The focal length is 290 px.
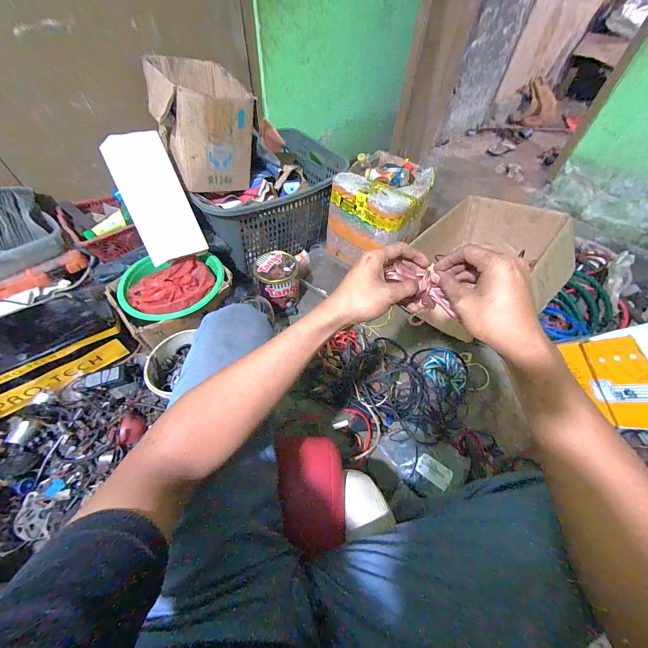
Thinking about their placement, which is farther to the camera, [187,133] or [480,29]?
[480,29]

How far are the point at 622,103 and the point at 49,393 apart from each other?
2135 mm

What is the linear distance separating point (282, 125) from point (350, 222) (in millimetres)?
559

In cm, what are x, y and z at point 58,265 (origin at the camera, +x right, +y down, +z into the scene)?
(-71.1, -15.7, 77.7)

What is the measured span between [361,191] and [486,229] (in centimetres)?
58.8

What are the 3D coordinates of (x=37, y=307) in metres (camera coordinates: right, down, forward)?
(-0.652, -0.037, 0.660)

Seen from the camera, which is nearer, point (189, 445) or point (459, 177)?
point (189, 445)

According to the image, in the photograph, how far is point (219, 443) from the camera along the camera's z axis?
303 millimetres

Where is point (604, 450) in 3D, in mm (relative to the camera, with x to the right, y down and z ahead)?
(231, 104, 238)

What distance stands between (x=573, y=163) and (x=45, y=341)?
79.58 inches

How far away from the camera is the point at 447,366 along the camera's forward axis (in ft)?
2.850

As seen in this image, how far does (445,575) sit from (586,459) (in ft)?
0.676

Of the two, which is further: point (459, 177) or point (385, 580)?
point (459, 177)

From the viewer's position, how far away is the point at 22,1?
2.032 ft

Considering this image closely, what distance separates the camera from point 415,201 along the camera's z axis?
876 millimetres

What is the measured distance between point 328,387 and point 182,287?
49.0cm

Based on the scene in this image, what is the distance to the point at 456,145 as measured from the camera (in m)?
1.969

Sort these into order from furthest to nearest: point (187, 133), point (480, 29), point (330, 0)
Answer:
1. point (480, 29)
2. point (330, 0)
3. point (187, 133)

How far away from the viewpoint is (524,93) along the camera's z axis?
200.1 centimetres

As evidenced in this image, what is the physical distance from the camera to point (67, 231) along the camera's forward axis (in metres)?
0.753

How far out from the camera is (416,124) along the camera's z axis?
1314 mm

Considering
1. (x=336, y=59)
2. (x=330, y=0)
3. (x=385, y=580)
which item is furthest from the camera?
(x=336, y=59)

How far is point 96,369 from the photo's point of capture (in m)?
0.809
